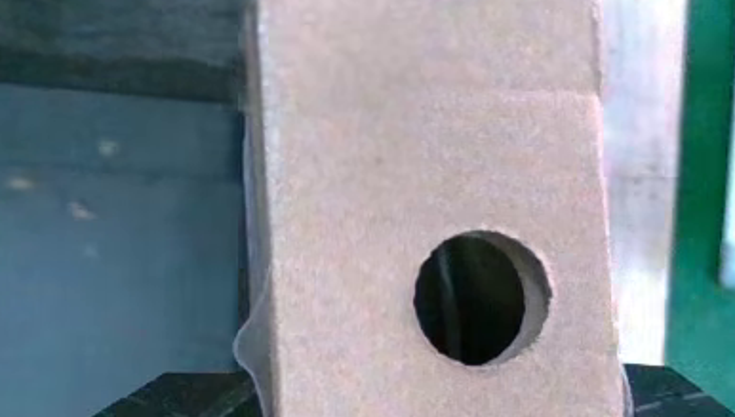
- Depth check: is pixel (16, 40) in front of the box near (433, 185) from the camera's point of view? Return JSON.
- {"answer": false}
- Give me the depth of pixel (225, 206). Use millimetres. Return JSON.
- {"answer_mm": 492}
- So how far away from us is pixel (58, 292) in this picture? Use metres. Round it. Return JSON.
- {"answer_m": 0.47}
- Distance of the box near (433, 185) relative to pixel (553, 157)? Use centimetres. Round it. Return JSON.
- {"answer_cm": 2}
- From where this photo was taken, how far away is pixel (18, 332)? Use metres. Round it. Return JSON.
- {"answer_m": 0.47}
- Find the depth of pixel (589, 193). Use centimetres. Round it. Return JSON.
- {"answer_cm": 12}
